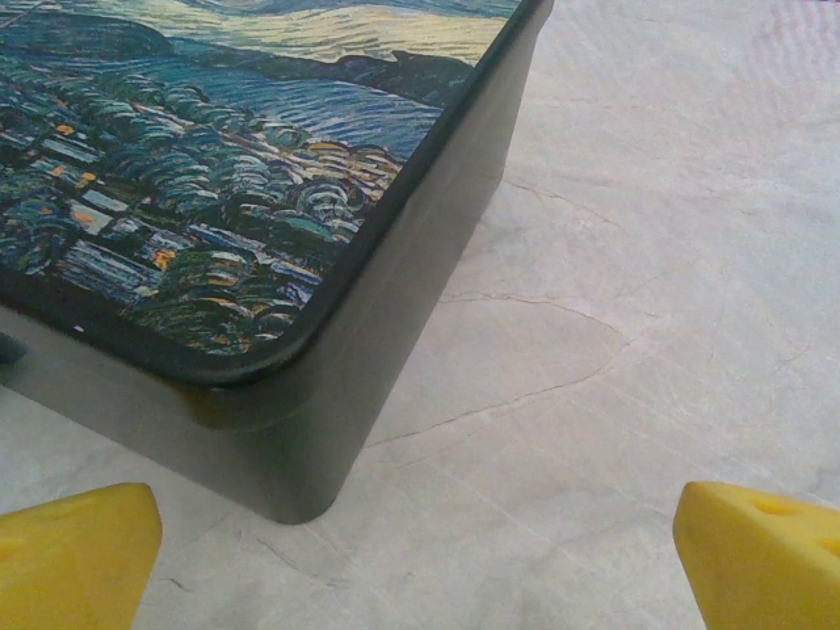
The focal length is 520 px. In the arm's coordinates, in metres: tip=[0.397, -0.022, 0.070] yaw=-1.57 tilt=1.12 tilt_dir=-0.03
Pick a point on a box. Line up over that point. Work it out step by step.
Box: at (263, 197)
Spot straight below the gripper: (400, 575)
Offset right in the picture: about -0.030 m
Offset up in the picture: about 0.041 m
Picture right, in the arm's axes = (cos(yaw), sin(yaw)) = (cos(-1.57), sin(-1.57)) = (0.001, -1.000)
Picture up, in the arm's axes = (-sin(yaw), cos(yaw)) = (1.000, 0.001)
Move = offset right * picture right + offset up * picture up = -0.030 * (0.001, -1.000) + 0.041 * (1.000, 0.001) = (0.041, 0.030) m
Goal = tip + move = (0.397, -0.022) + (0.041, 0.030) = (0.438, 0.008) m
Distance to move = sqrt(0.041^2 + 0.030^2) = 0.051 m
Already lined up (within 0.02 m)? 0.051 >= 0.02, so no
